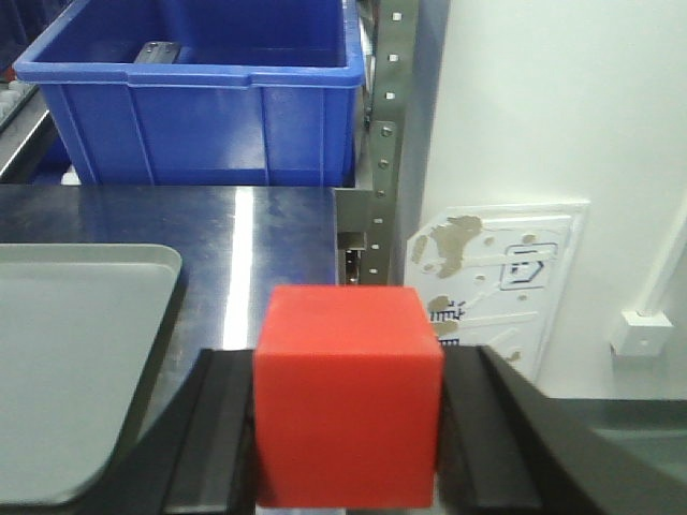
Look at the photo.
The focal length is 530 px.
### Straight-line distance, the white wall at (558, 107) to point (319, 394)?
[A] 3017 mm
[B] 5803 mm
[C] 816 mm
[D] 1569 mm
[C] 816 mm

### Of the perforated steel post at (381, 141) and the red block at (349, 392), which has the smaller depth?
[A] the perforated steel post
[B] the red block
[B] the red block

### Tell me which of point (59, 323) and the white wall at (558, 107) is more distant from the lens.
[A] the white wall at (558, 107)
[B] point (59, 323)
[A] the white wall at (558, 107)

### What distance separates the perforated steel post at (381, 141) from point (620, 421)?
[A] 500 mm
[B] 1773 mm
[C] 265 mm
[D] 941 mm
[D] 941 mm

